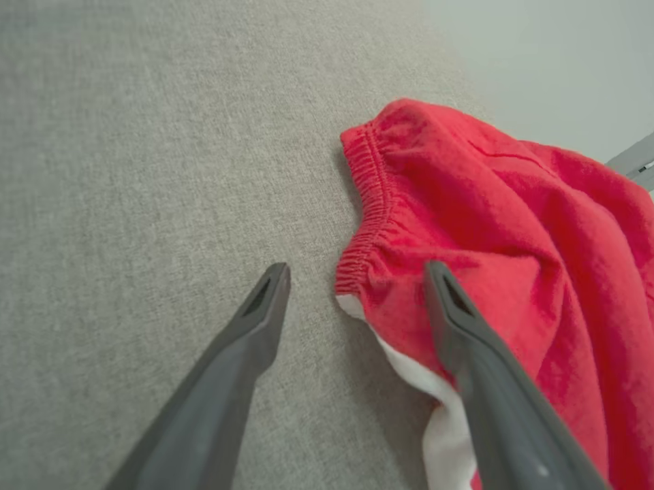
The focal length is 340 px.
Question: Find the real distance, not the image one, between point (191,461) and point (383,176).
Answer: 5.0 in

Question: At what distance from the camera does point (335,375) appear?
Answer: 5.0 in

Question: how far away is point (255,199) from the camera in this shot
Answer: 5.9 in

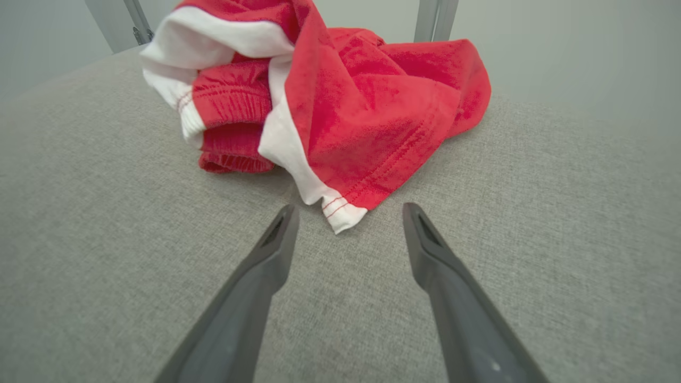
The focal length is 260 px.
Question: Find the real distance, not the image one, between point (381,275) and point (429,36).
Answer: 22.7 in

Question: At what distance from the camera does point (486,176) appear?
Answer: 6.8 in

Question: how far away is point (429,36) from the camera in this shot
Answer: 21.4 in

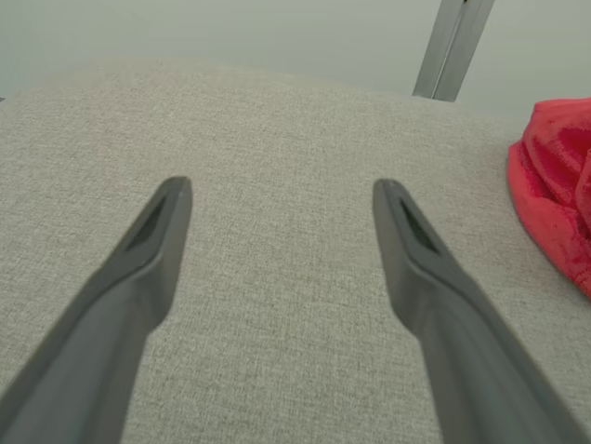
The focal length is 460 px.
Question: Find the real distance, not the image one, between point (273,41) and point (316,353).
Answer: 24.6 in

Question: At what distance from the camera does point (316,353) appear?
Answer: 8.4 in

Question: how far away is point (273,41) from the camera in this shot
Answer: 28.5 in

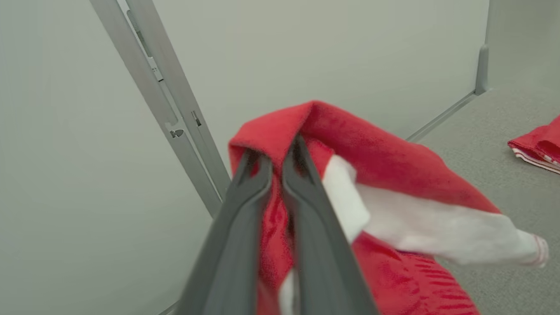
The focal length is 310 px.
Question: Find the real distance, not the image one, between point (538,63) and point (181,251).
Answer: 72.2 in

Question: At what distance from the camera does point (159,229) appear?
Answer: 25.3 in

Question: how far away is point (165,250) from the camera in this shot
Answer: 26.5 in

